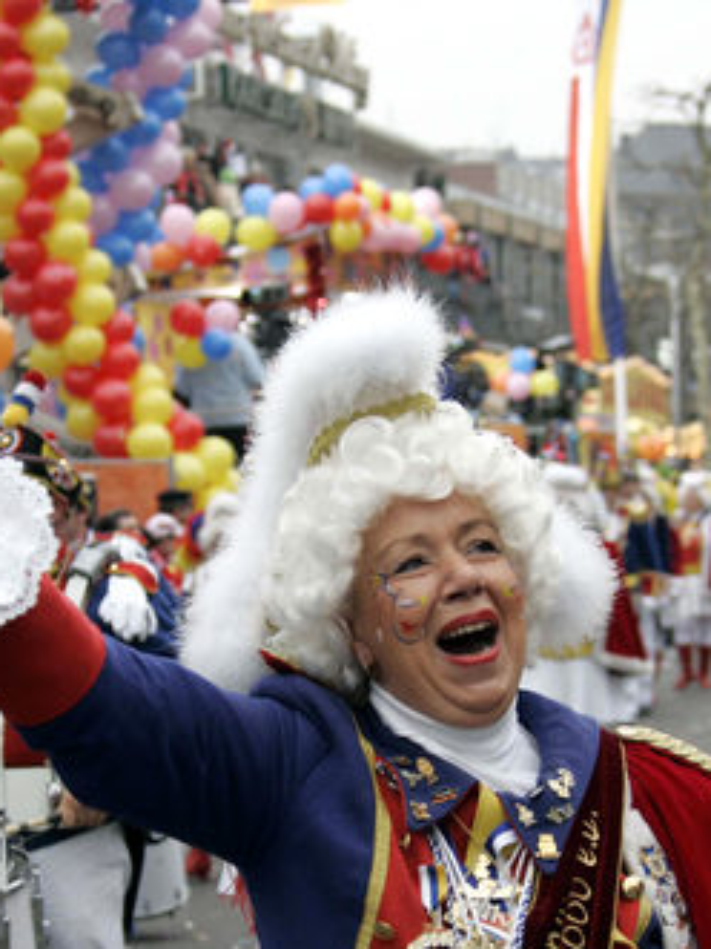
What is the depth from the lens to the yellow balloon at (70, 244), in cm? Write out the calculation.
Edges: (43, 239), (91, 239)
Real size parallel to the image plane ~ 31.2 cm
Size in pixels = 91 - 43 = 48 px
Focal length ~ 1950 px
Depth = focal length * real size / size in pixels = 1950 * 31.2 / 48 = 1267.5 cm
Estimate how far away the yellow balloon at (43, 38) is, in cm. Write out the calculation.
Edges: (42, 12), (42, 63)
Real size parallel to the image plane ~ 32.4 cm
Size in pixels = 63 - 12 = 51 px
Depth = focal length * real size / size in pixels = 1950 * 32.4 / 51 = 1238.8 cm
